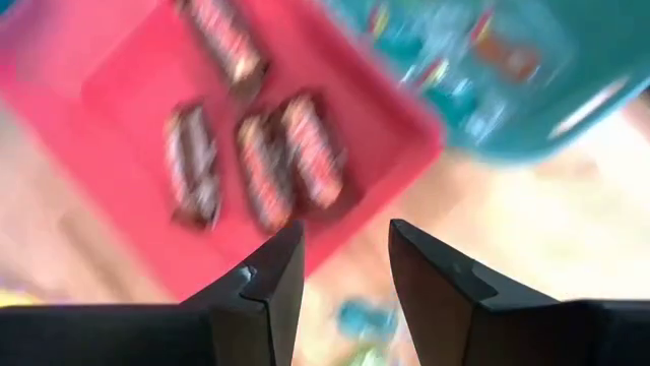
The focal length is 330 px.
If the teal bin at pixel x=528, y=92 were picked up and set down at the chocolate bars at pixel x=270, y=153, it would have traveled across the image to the left.
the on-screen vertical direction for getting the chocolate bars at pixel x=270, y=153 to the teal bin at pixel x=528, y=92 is up
